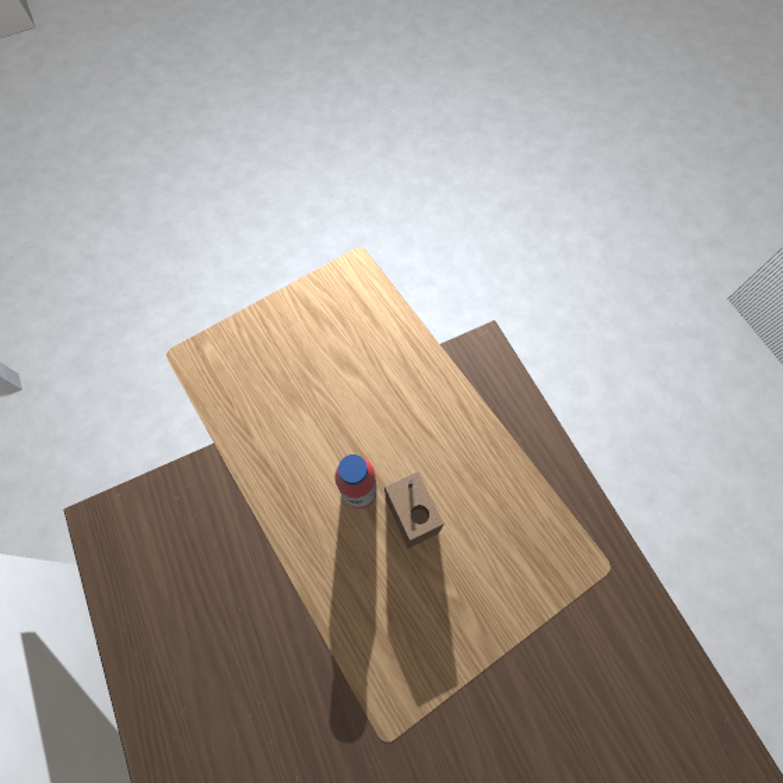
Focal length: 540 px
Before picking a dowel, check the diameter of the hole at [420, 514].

21 mm

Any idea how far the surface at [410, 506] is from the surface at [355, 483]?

69 mm

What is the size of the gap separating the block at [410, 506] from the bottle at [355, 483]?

12 mm

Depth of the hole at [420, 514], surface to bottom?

27 mm

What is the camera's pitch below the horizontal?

68°

